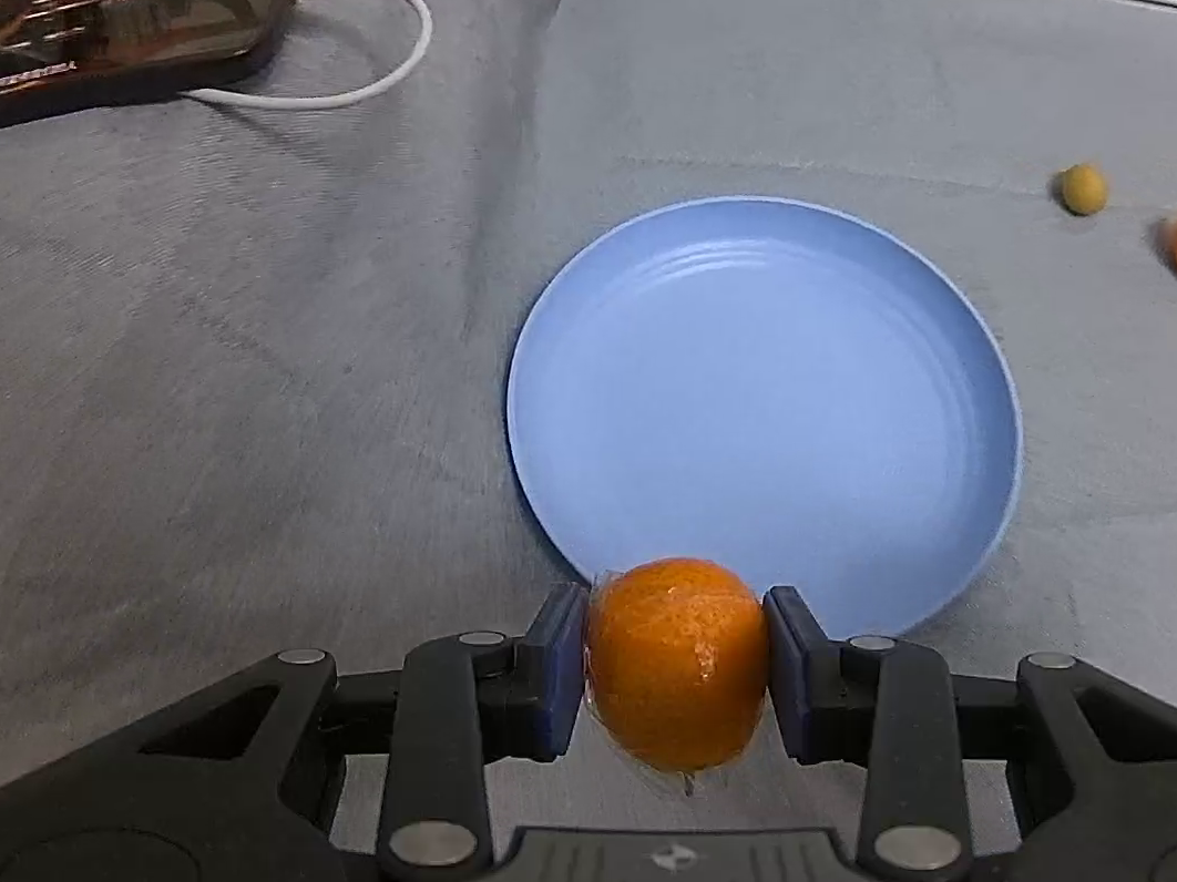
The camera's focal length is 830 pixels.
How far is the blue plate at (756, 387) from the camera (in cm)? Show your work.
Physical size ≈ 20.1 cm
Opposite edges: (515, 347), (1019, 468)
Size in the image = √((1019 − 515)² + (468 − 347)²) = 518 px
Distance from the camera = focal length × physical size / size in the image = 830 × 20.1 / 518 = 32.2 cm
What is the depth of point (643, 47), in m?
0.442
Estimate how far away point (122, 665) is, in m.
0.151
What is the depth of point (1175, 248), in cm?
39.1
